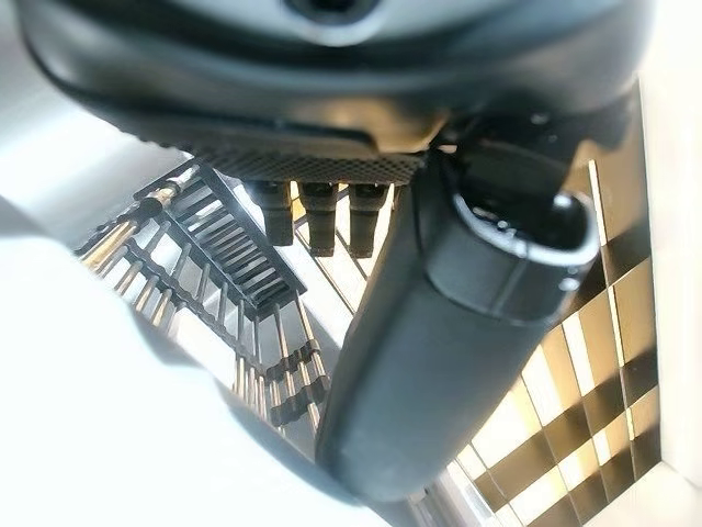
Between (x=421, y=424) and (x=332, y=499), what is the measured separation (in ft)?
0.151

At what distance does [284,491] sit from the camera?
91 mm

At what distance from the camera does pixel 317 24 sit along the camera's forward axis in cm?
4.2

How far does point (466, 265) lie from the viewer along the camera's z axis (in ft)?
0.169

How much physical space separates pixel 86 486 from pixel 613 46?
0.112 meters

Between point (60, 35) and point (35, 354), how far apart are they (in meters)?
0.073

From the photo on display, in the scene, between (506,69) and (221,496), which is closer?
(506,69)

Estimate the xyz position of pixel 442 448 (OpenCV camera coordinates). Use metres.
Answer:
(0.017, 0.037, 0.074)

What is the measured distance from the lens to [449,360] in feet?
0.199

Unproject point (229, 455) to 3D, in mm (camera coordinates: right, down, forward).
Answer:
(-37, 49, 93)

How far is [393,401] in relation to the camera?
0.229 feet

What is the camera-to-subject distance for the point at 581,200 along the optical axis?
66 mm

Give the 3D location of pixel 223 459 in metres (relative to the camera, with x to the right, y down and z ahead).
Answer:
(-0.038, 0.048, 0.090)

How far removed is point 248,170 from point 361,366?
0.160 ft

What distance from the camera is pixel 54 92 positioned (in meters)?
0.382

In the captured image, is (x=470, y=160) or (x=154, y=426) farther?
(x=154, y=426)

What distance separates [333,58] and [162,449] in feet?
0.294

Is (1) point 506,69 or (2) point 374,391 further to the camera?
(2) point 374,391

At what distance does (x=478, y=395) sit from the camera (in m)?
0.064

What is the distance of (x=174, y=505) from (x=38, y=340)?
54mm

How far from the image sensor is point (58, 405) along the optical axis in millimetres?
72
